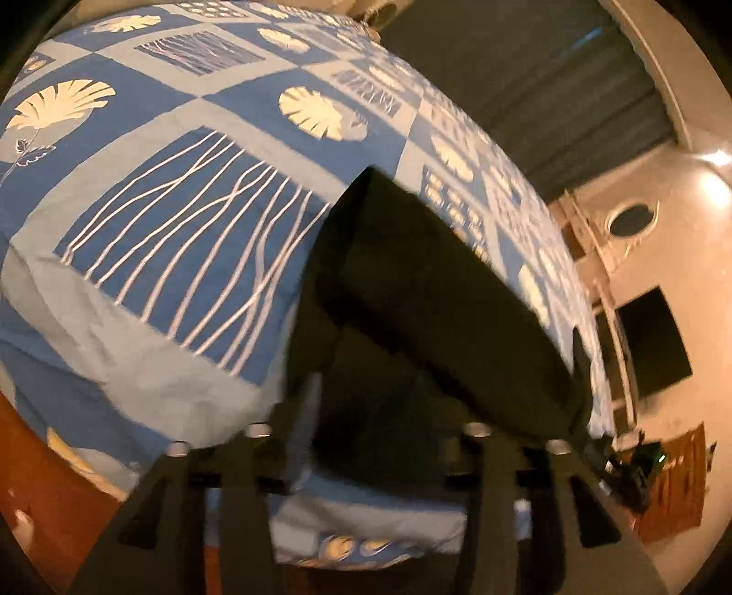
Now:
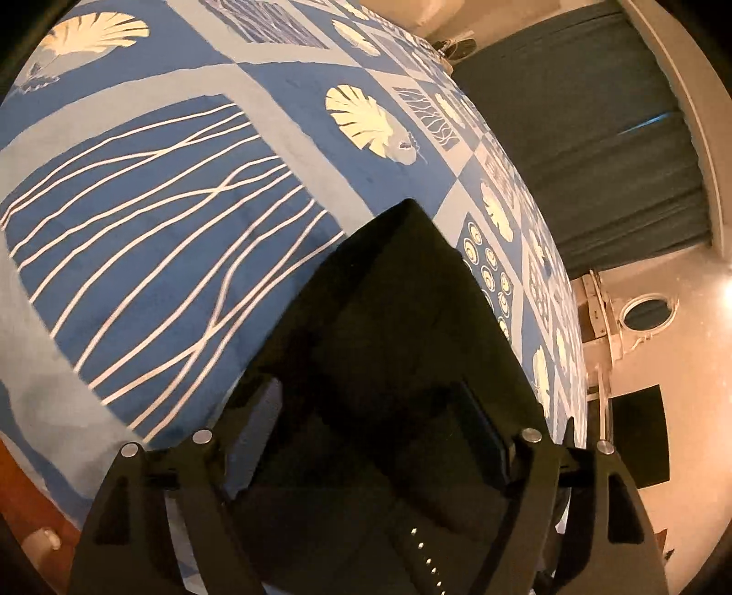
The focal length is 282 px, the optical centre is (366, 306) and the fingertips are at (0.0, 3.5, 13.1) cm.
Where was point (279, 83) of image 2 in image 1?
[240, 103]
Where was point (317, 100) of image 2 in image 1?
[274, 109]
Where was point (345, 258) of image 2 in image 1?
[337, 220]
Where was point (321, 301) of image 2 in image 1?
[328, 252]
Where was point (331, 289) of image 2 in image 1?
[333, 246]
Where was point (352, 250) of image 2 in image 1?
[340, 214]
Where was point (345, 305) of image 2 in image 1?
[344, 249]
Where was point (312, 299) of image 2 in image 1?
[321, 251]
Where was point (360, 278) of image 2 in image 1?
[349, 229]
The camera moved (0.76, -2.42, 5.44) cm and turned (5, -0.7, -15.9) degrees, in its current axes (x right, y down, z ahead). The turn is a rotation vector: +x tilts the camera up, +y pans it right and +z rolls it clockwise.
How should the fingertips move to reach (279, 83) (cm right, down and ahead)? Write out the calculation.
In image 1: (240, 103)
Lens distortion: too large to triangulate
Estimated depth ~ 17.6 cm
Right of the camera ~ -7.5 cm
Down from the camera ~ -19.2 cm
Offset = (right, down, depth) - fingertips = (-7.5, -19.2, 17.6) - (0.0, 3.5, 13.1) = (-7.5, -22.7, 4.5) cm
Is that point where the fingertips would close? no
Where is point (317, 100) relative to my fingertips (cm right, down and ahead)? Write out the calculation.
In image 1: (274, 109)
Lens distortion: too large to triangulate
Estimated depth ~ 20.5 cm
Right of the camera ~ -4.5 cm
Down from the camera ~ -18.9 cm
Offset = (right, down, depth) - fingertips = (-4.5, -18.9, 20.5) - (0.0, 3.5, 13.1) = (-4.5, -22.4, 7.4) cm
Is that point where the fingertips would close? no
